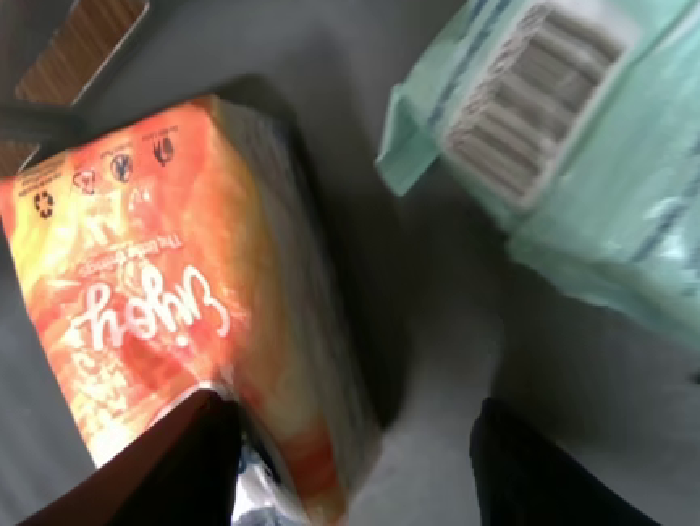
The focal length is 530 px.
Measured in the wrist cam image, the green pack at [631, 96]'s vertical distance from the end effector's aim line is 58 mm up.
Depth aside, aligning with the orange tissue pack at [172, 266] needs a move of 28 mm left and 30 mm up.
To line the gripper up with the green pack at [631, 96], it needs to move 39 mm right.
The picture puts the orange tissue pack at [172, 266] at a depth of 86 mm.
